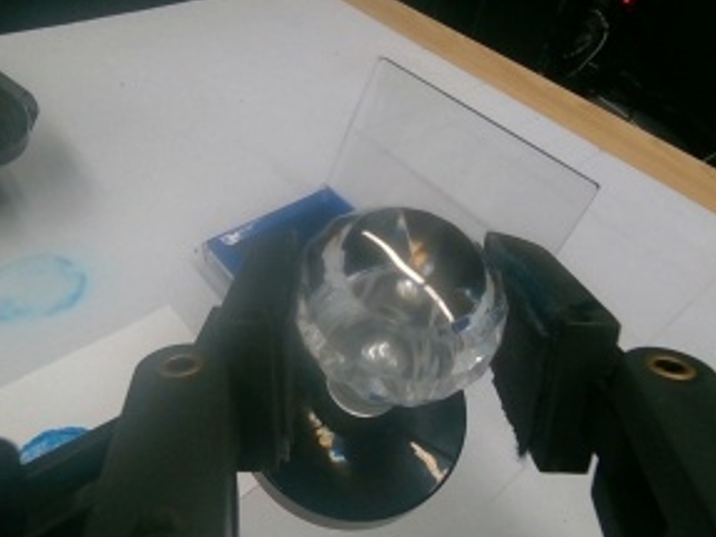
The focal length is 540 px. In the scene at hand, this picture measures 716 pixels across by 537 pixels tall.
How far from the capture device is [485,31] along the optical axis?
4.627 feet

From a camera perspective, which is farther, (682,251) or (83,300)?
(682,251)

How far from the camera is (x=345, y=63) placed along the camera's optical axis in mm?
481

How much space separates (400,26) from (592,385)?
0.58 meters

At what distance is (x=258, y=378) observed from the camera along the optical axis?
7.7 centimetres

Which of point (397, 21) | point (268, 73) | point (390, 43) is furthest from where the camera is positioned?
point (397, 21)

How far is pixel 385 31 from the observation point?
1.763ft

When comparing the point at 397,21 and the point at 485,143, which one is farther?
the point at 397,21

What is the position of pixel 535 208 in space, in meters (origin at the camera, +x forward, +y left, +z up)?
(0.255, -0.083, 0.028)

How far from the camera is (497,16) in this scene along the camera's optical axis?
54.80 inches

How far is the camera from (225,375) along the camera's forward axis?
0.07m

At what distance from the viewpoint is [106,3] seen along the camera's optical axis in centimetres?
60.5

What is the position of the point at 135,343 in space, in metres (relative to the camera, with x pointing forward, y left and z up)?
(0.258, 0.107, -0.036)

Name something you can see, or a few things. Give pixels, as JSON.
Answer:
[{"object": "stamp", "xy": [395, 305]}]

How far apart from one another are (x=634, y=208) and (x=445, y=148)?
0.577 feet

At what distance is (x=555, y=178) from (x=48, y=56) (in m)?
0.41

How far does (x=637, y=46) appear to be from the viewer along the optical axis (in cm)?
181.4

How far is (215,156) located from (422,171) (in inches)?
6.08
